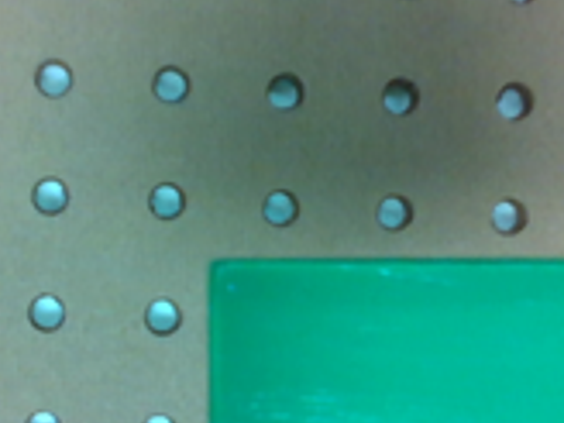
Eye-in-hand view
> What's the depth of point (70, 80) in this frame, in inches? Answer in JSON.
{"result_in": 8.8}
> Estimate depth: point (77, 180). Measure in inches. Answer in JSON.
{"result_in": 8.8}
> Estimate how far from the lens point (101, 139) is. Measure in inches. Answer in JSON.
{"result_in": 8.8}
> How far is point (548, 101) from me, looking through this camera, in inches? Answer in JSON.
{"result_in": 9.4}
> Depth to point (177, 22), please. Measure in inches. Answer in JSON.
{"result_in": 8.9}
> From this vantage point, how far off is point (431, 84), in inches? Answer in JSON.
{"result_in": 9.2}
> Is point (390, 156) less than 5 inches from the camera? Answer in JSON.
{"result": false}
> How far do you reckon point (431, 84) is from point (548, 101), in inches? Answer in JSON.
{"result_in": 1.0}
